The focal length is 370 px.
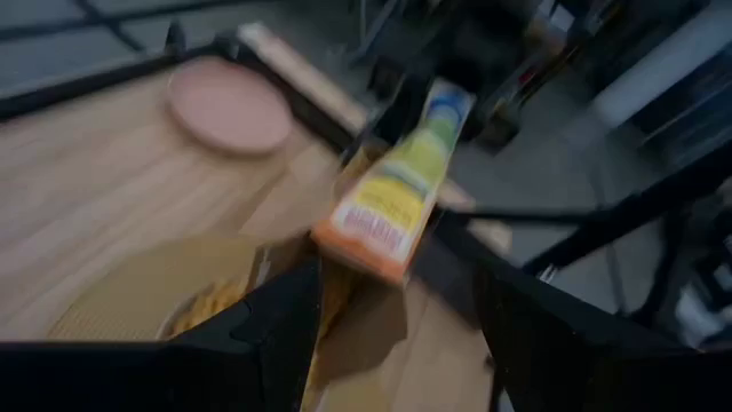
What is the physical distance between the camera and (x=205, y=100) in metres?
0.605

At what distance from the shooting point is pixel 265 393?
0.063 meters

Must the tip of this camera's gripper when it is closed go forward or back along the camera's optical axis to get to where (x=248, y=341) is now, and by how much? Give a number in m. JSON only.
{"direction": "back", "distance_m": 0.051}

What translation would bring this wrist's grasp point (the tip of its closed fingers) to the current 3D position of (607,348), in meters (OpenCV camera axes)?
(0.027, 0.003, -0.052)

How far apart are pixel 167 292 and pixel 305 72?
0.572 metres

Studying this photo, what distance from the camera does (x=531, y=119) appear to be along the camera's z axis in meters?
4.182

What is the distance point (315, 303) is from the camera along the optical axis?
9.5 centimetres

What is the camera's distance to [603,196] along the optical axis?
4.001 meters

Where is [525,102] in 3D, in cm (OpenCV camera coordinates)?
(188.7, -128.6, 442.6)

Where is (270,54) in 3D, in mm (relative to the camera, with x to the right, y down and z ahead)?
(-207, -328, 781)

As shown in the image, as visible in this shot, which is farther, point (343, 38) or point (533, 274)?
point (343, 38)

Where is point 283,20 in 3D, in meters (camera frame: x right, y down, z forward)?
(-0.617, -1.370, 2.664)

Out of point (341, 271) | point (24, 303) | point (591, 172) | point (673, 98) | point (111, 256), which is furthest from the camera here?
point (673, 98)

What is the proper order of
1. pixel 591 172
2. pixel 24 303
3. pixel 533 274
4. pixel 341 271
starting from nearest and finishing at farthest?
pixel 341 271, pixel 24 303, pixel 533 274, pixel 591 172

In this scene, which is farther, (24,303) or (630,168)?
(630,168)

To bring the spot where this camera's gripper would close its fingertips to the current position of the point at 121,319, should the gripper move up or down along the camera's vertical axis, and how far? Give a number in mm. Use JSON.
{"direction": "down", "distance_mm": 92}

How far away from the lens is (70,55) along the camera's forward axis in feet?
5.176

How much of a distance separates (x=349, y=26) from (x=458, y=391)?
10.599ft

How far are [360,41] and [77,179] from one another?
2847mm

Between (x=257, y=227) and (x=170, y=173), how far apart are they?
135mm

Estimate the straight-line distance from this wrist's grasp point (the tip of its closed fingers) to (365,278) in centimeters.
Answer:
14.7

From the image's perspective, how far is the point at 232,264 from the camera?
46.8 centimetres

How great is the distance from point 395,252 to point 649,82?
6.045 m

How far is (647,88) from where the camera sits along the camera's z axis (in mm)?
4808

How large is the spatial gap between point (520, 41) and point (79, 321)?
0.533 metres

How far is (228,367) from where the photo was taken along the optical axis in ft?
0.161

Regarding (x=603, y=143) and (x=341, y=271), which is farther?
(x=603, y=143)
